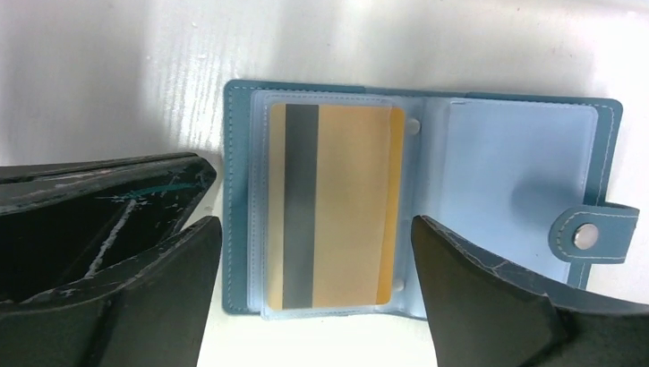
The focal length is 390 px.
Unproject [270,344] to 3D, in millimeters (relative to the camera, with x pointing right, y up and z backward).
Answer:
(-26, -77, -185)

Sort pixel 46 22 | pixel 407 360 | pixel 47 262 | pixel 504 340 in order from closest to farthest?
pixel 504 340, pixel 47 262, pixel 46 22, pixel 407 360

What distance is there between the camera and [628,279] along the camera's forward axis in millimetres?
185

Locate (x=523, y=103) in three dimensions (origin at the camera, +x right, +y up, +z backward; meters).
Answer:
(0.078, 0.031, -0.151)

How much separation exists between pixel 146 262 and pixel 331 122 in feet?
0.283

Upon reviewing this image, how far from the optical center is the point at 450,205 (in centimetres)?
16.2

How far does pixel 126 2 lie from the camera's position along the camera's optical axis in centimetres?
15.2

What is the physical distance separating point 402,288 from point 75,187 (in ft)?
0.429

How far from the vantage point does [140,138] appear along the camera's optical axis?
16.3 centimetres

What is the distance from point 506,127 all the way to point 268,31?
0.336 ft

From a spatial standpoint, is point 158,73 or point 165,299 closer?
point 165,299

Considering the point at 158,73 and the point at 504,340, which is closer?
the point at 504,340

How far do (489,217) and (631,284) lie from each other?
0.293 ft

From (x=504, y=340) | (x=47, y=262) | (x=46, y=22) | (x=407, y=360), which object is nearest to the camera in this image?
(x=504, y=340)

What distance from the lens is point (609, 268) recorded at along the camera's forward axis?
0.601 ft

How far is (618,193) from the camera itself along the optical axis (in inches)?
6.93

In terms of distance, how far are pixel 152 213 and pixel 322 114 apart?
73 mm

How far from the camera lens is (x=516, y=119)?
15.2 centimetres

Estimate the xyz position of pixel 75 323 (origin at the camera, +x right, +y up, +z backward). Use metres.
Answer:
(-0.040, -0.022, -0.061)

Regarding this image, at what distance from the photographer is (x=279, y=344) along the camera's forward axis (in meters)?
0.185

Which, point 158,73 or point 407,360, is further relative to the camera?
point 407,360

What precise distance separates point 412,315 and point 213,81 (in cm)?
13.5

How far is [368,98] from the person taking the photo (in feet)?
0.515
